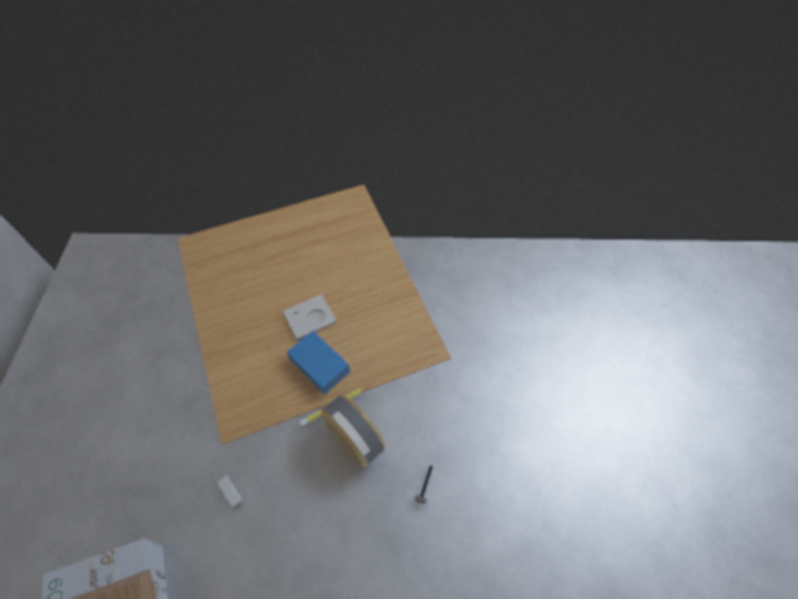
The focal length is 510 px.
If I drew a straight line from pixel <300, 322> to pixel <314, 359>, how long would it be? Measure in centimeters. 7.6 cm
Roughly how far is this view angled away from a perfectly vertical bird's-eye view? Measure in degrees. 33 deg
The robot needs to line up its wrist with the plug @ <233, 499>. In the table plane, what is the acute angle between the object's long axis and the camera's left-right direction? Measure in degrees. 50 deg
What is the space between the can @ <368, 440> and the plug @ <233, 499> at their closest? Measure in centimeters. 12.6 cm
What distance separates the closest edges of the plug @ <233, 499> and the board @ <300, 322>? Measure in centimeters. 19.5 cm
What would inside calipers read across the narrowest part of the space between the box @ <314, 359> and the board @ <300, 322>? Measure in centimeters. 0.9 cm
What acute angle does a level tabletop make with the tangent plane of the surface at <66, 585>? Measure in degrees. 0 deg
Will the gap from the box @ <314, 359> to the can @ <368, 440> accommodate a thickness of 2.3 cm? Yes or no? Yes
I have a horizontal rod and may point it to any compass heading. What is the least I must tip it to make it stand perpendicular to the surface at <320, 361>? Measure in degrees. 90 deg
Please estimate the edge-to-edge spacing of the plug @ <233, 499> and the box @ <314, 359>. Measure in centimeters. 15.1 cm
